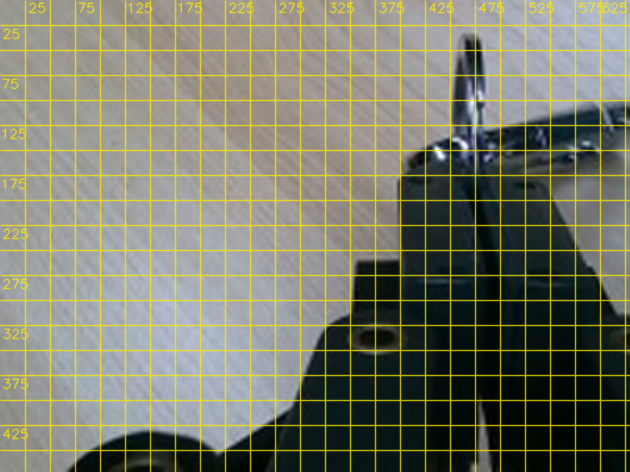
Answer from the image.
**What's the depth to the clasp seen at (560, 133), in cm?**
Its depth is about 13.8 centimeters.

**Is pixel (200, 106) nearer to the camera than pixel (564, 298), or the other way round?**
Pixel (564, 298) is nearer.

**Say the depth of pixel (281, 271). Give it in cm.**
The camera is 15.2 centimeters from pixel (281, 271).

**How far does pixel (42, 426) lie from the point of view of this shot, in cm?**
It's about 15.7 centimeters away.

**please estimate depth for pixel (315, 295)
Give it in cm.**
Approximately 14.8 centimeters.

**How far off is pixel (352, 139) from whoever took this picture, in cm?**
It's about 15.6 centimeters away.

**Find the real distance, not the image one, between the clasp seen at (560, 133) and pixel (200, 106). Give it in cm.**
Estimated: 8.1 centimeters.

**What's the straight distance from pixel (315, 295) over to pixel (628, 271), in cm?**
Somewhere around 6.1 centimeters.

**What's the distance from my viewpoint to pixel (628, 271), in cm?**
The depth is 13.1 centimeters.

